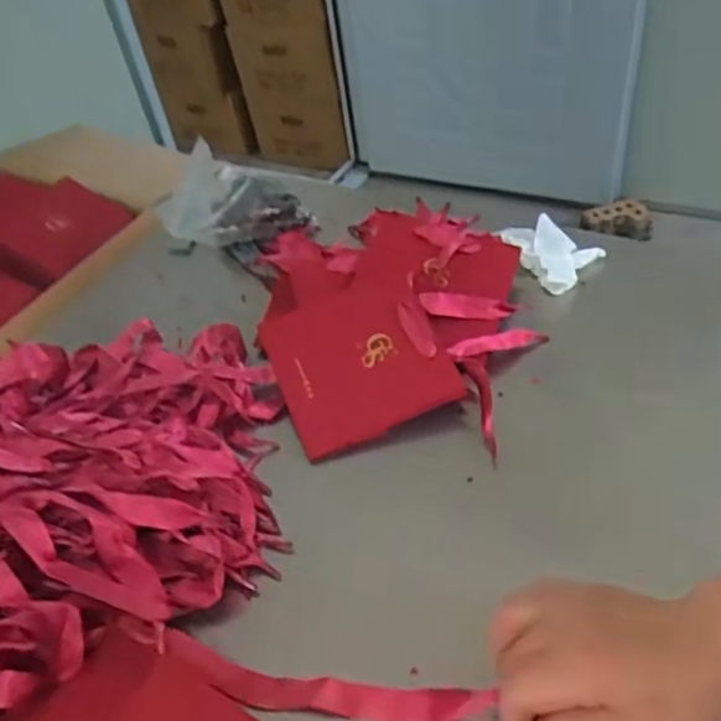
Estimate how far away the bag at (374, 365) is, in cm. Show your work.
Edges: (300, 269), (369, 441)
Physical size ≈ 16.1 cm
Size in pixels = √((369 - 300)² + (441 - 269)²) = 185 px
Focal length ≈ 700 px
Distance from the camera = focal length × physical size / size in pixels = 700 × 16.1 / 185 = 60.9 cm
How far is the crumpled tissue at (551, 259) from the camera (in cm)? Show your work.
Edges: (502, 229), (563, 294)
Physical size ≈ 8.8 cm
Size in pixels = √((563 - 502)² + (294 - 229)²) = 89 px
Distance from the camera = focal length × physical size / size in pixels = 700 × 8.8 / 89 = 69.2 cm
